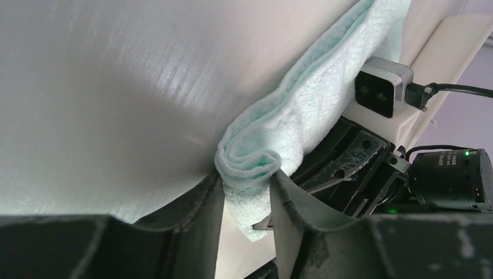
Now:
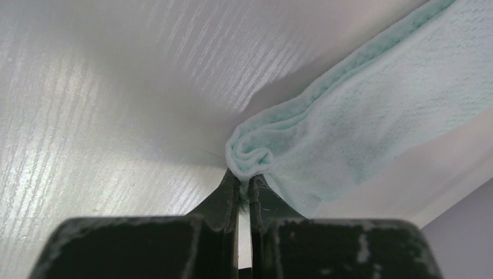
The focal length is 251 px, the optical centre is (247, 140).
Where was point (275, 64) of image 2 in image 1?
[192, 94]
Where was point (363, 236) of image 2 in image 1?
on the gripper
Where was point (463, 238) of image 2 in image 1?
hidden
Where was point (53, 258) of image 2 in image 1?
on the gripper
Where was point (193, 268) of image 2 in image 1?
on the gripper
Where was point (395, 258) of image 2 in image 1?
on the gripper
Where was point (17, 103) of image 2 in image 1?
out of view
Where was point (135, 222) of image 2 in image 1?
on the gripper
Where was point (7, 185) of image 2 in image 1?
out of view
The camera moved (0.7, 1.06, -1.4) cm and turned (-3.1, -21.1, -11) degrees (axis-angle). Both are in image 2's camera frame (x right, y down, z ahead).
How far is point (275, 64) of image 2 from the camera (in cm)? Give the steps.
Same point in image 1: (192, 94)
Lens distortion: small
Corrected for the turn = (192, 94) rotated by (3.1, 21.1, 11) degrees = (296, 79)
Shift in x = 296 - 275 = 21 px
Pixels from centre = 296 - 247 = 49 px
Depth = (focal length · move right - pixels from centre · move ahead) / shift = (251 · 0.7 - 49 · (-1.4)) / 21 = (175.7 - (-68.6)) / 21 = 244.3 / 21 = 11.6 cm
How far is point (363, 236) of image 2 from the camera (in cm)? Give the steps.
Same point in image 1: it moves with the camera, so can't triangulate
Depth ≈ 3.2 cm
